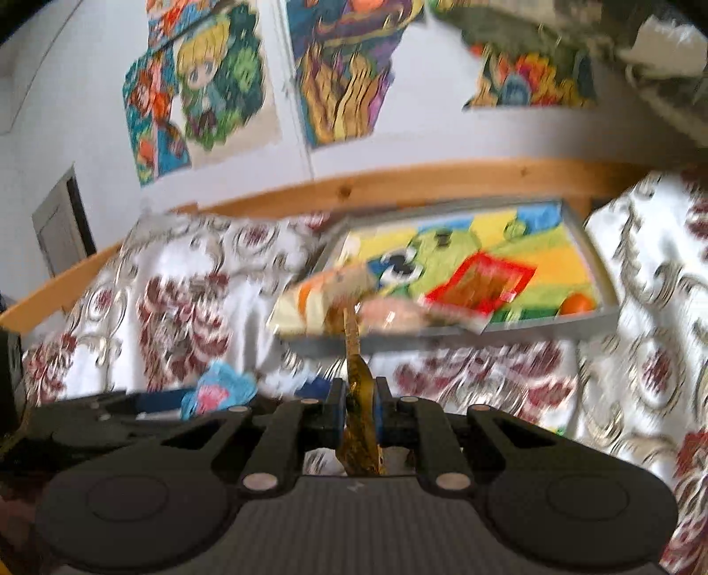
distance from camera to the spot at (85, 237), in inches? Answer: 37.3
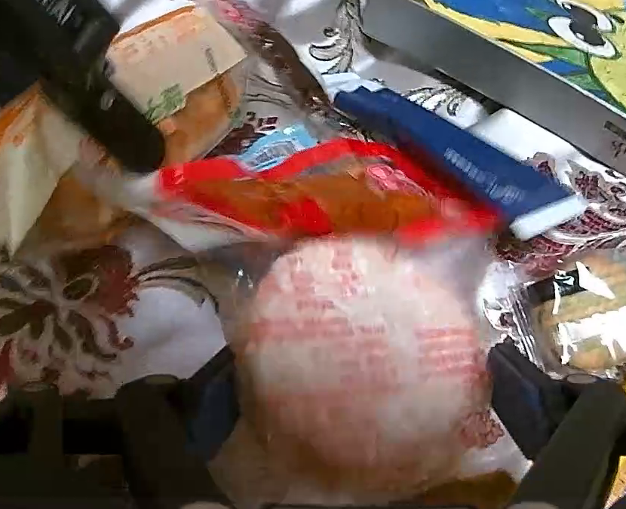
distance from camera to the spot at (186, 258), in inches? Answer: 8.9
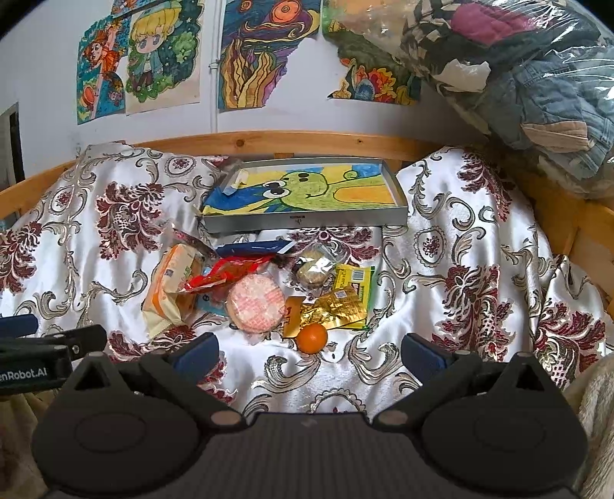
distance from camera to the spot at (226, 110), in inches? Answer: 25.4
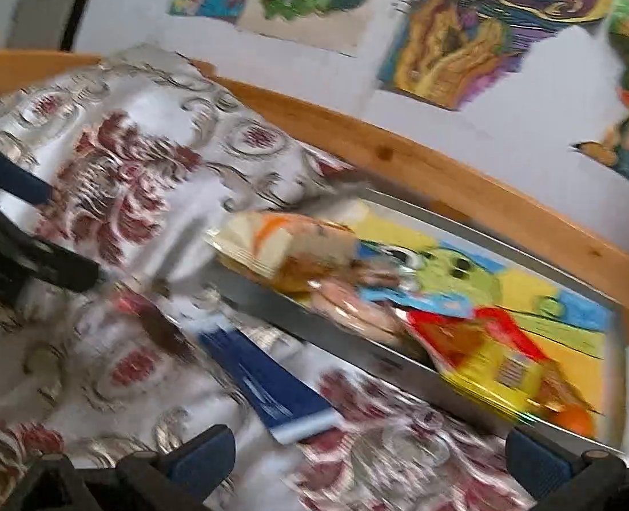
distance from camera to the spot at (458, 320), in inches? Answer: 12.5
